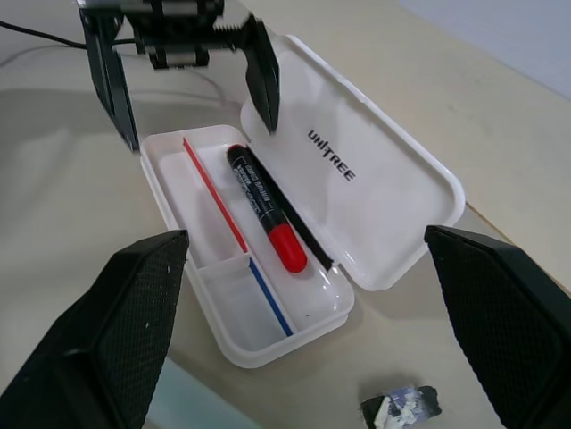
**How wide is the marker at pixel (274, 222) from the gripper's point of view?**
0.017 metres

